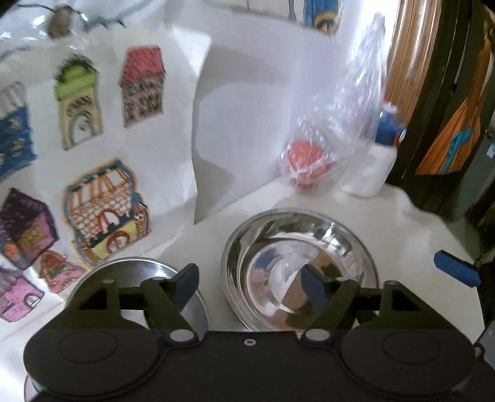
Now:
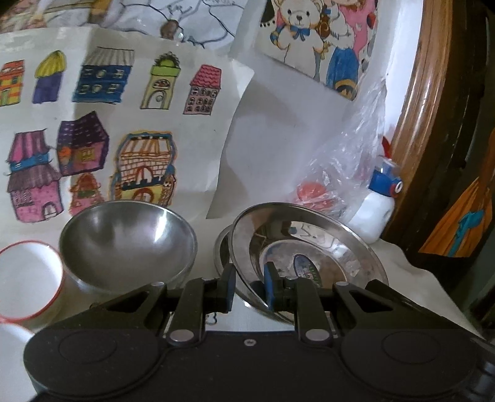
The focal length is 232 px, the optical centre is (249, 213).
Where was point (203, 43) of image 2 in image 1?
[120, 19]
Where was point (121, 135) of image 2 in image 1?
[59, 193]
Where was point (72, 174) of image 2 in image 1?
[32, 263]
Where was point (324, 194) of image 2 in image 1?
[322, 159]
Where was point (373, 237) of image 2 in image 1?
[377, 189]
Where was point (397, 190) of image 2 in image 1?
[400, 140]
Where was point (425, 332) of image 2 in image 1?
on the gripper
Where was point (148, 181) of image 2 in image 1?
[116, 223]
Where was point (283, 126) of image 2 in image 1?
[260, 89]
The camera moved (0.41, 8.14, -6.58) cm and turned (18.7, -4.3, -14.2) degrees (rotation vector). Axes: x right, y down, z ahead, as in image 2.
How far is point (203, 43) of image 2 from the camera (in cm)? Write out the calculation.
Match in image 1: (120, 19)
Lens distortion: too large to triangulate
Depth ≈ 20.4 cm
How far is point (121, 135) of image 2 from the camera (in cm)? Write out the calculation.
Match in image 1: (59, 193)
Lens distortion: too large to triangulate
Depth ≈ 21.5 cm
